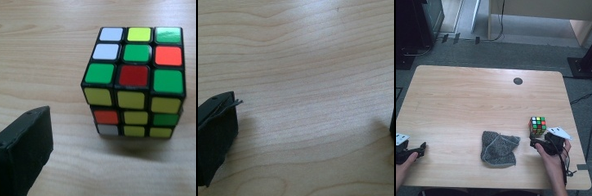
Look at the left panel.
Input: Let's figure out how wide the scrambled colour cube @ (133, 81) is. Answer in meters. No need to be exact.
Output: ~0.06 meters
Input: Let me know the depth of the scrambled colour cube @ (133, 81). Answer in meters. No need to be exact.
Output: ~0.11 meters
